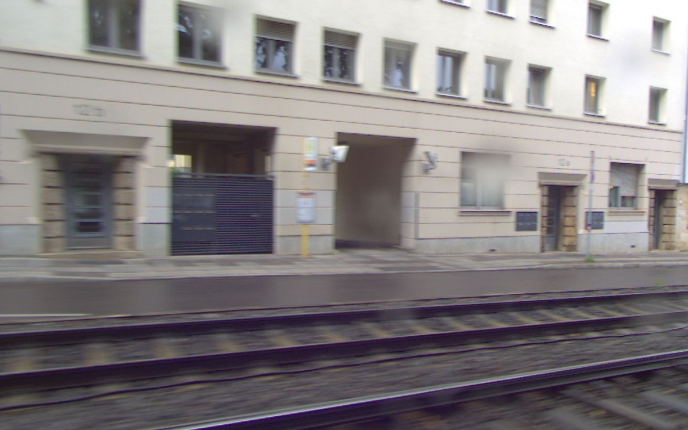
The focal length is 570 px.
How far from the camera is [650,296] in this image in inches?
410

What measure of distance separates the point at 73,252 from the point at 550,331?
11643mm

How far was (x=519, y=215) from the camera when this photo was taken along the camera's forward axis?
20.8m

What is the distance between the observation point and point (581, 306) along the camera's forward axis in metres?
9.12

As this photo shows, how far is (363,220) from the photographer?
75.8 ft

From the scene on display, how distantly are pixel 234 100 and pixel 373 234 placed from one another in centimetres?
857

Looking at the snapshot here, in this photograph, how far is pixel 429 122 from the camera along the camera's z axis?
18.8 metres

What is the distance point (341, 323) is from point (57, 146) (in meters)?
9.96

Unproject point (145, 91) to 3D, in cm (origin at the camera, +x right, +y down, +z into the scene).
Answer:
(-500, -300, 1486)

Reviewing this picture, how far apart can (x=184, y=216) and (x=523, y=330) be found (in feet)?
35.9

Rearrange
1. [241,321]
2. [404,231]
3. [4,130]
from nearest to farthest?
1. [241,321]
2. [4,130]
3. [404,231]

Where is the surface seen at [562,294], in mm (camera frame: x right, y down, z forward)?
(3786, 1317, 9503)

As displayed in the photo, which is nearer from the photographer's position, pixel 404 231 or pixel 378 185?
pixel 404 231

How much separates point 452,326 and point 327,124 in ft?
37.2

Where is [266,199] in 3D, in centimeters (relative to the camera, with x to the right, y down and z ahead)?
(-223, -43, 1667)

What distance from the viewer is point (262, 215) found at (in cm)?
1665

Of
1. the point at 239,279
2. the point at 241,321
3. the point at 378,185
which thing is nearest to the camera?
the point at 241,321

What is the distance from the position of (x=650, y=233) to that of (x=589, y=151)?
29.9 ft

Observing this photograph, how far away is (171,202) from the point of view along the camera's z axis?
15489mm

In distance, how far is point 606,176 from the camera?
23.4 meters

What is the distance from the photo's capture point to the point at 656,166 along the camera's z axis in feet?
80.5

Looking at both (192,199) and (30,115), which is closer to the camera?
(30,115)

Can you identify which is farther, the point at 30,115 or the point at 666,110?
the point at 666,110
